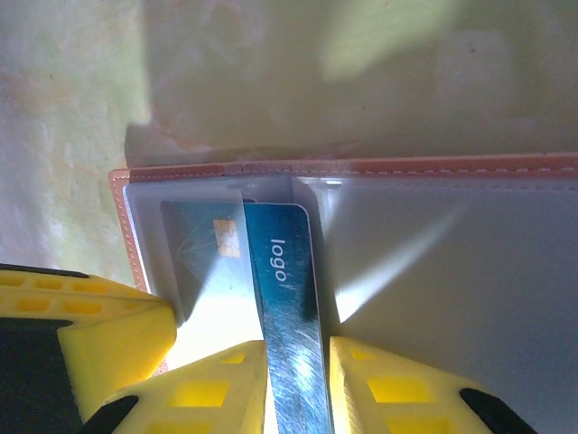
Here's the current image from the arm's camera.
> As seen in the frame, should the blue credit card be carried up or down to reach the holder seen at (451,165)?
up
> How should the gripper move laterally to back off from the holder seen at (451,165): to the right or to the left?
left
> To reach the blue credit card, does the holder seen at (451,165) need to go left or right, judging by the image?
left
